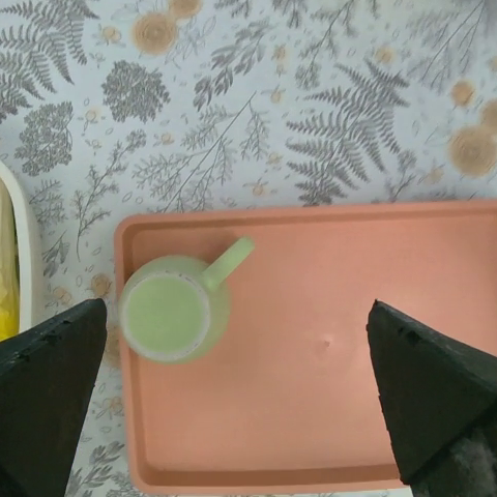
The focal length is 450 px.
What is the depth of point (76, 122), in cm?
40.7
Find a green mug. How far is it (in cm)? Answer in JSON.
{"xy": [175, 292], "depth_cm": 27.9}
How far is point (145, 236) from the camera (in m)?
0.38
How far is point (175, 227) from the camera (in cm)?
38.0
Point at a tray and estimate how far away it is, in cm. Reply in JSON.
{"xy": [255, 419], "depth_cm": 37.7}
